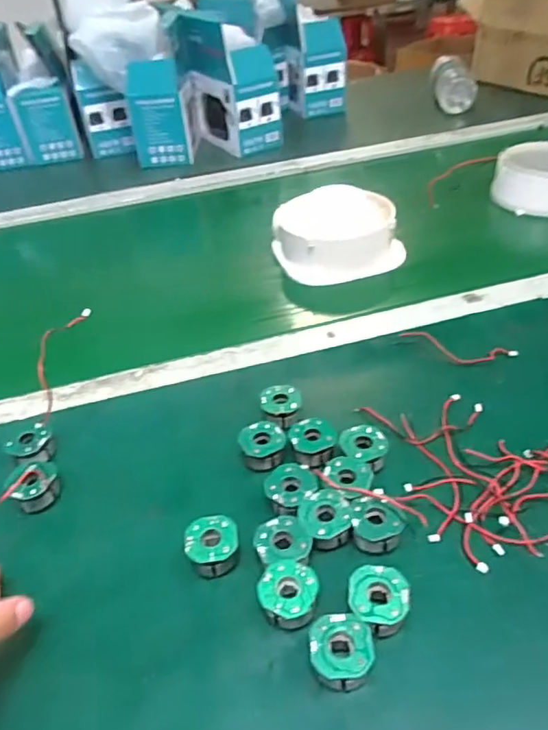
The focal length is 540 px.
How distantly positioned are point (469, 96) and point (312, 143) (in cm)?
29.6

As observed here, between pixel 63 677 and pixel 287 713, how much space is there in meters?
0.11

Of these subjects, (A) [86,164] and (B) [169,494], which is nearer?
(B) [169,494]

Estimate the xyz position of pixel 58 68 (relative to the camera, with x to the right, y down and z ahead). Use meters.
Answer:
(-0.354, -0.487, 0.886)

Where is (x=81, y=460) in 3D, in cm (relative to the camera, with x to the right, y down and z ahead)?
(-14.3, 7.1, 40.3)

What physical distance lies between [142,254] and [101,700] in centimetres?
98.1

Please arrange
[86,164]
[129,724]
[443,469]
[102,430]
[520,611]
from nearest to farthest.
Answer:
[129,724] → [520,611] → [443,469] → [102,430] → [86,164]

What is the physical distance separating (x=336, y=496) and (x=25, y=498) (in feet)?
0.67

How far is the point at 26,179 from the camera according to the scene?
3.114ft

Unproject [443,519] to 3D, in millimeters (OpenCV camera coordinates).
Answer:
(105, 95, 335)

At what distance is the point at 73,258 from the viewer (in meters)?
1.13

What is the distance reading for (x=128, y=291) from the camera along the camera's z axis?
120.7cm

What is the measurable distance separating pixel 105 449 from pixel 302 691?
0.724 ft

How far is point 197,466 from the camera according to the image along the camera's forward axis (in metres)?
0.39

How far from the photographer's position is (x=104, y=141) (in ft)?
3.08

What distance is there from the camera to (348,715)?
0.27 metres

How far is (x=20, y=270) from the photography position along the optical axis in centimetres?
112.1

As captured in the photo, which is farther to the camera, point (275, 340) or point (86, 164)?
point (86, 164)

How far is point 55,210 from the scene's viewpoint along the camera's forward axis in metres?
0.79

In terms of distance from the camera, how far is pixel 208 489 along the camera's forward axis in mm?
373

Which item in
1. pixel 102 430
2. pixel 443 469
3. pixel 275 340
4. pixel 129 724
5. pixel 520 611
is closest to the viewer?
pixel 129 724

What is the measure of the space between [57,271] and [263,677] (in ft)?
3.43
